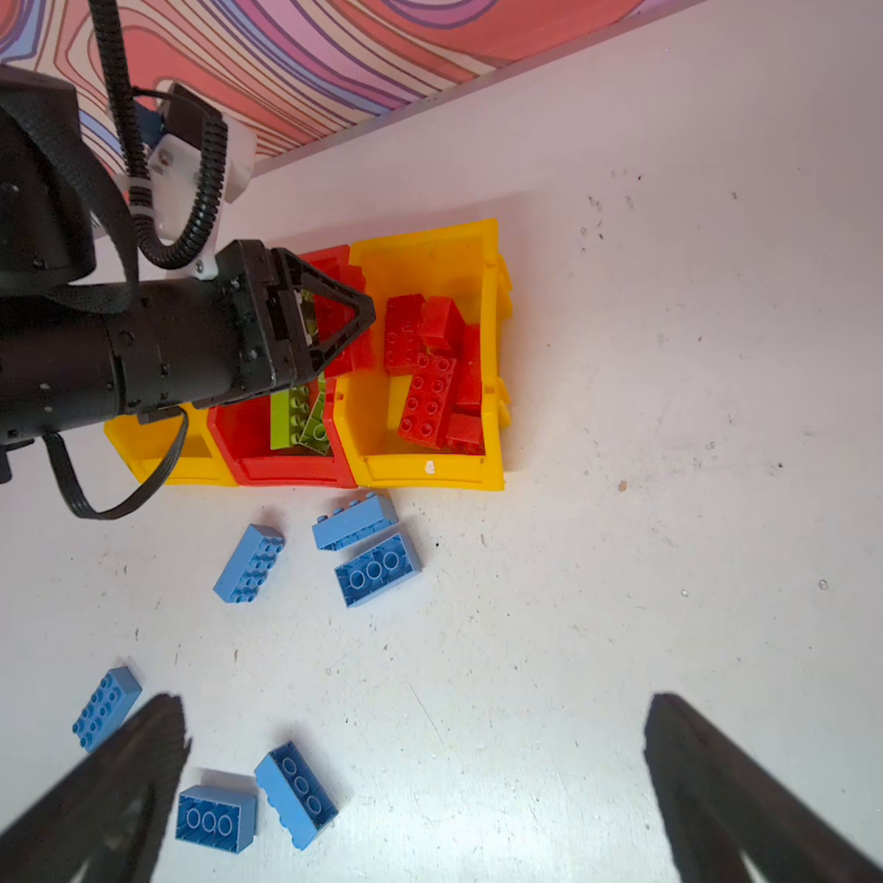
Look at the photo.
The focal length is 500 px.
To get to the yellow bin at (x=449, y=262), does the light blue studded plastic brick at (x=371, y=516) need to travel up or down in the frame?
Up.
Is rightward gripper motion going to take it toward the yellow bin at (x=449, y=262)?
Yes.
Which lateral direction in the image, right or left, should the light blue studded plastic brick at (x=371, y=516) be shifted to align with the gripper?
Right.
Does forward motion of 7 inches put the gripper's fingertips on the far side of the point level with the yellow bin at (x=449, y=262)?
No.
